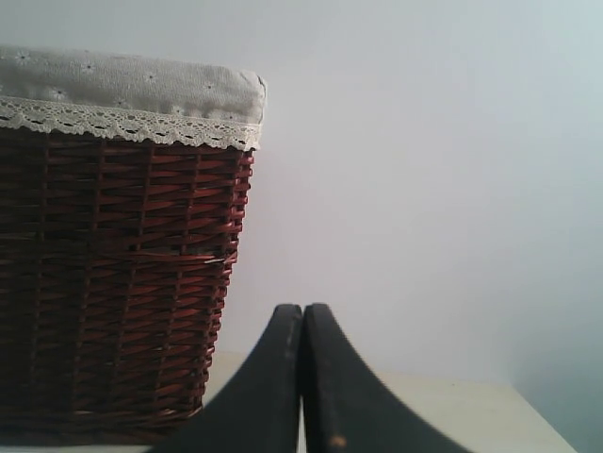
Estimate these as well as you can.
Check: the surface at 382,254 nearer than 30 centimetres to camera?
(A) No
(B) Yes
A
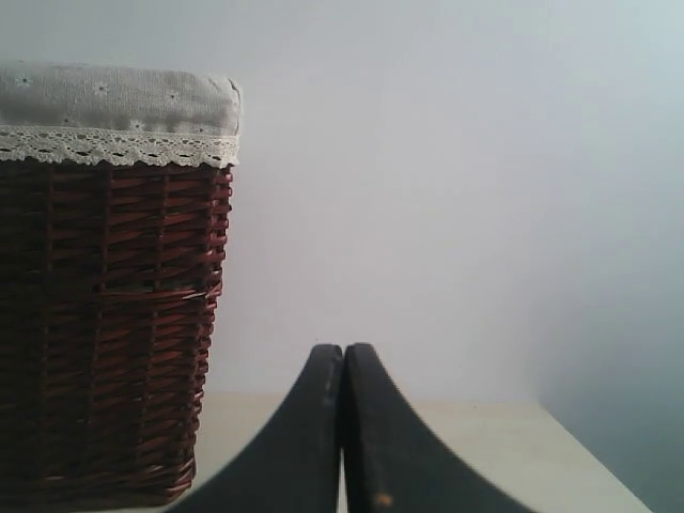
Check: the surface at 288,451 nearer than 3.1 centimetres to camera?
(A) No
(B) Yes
A
